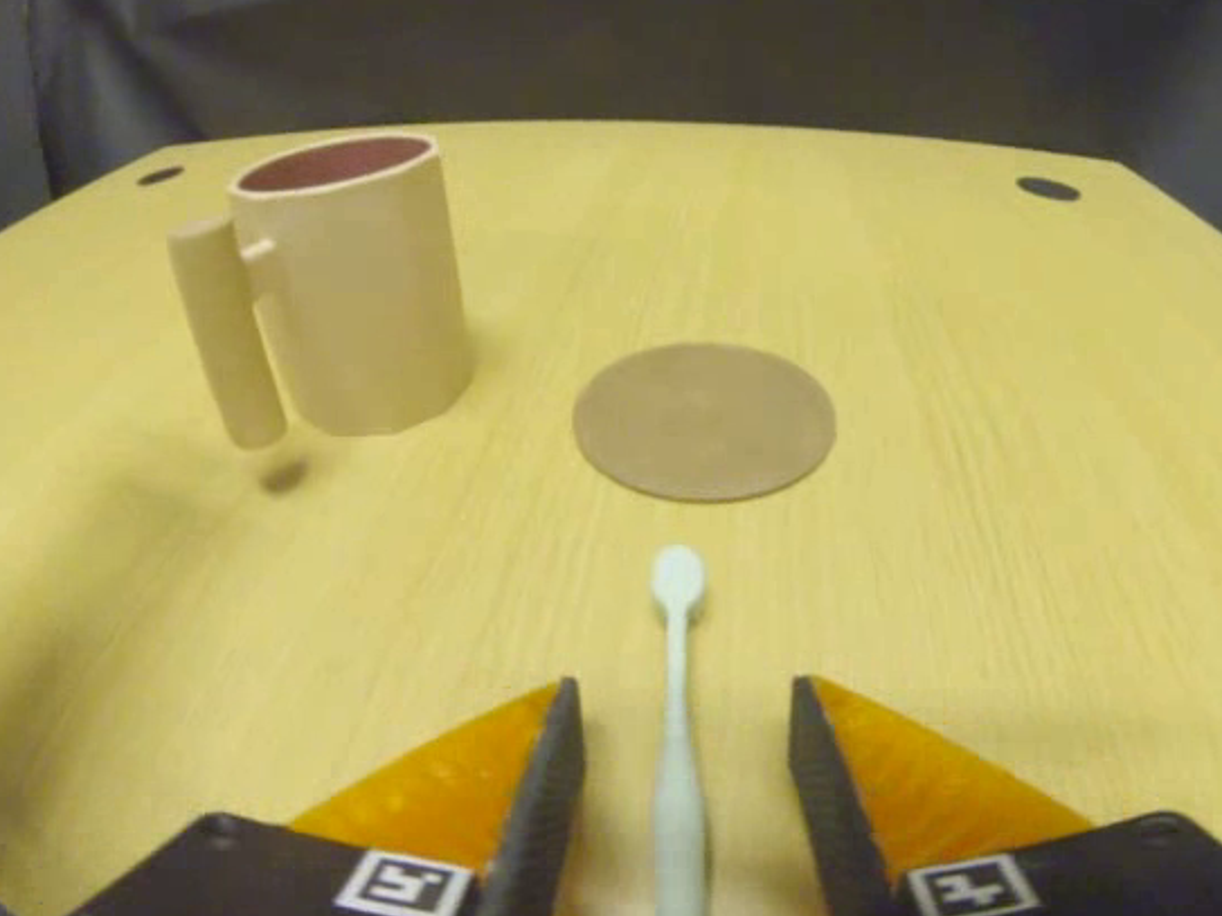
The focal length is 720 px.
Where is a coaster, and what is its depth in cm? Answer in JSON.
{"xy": [703, 421], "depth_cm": 25.1}
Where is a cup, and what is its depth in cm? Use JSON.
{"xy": [347, 280], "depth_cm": 20.6}
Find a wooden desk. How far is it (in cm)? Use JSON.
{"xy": [1166, 482], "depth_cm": 21.7}
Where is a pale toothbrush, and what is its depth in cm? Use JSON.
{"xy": [680, 820], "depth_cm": 12.1}
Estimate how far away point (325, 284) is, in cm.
20.3
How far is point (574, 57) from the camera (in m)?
0.62
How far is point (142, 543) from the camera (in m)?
0.19
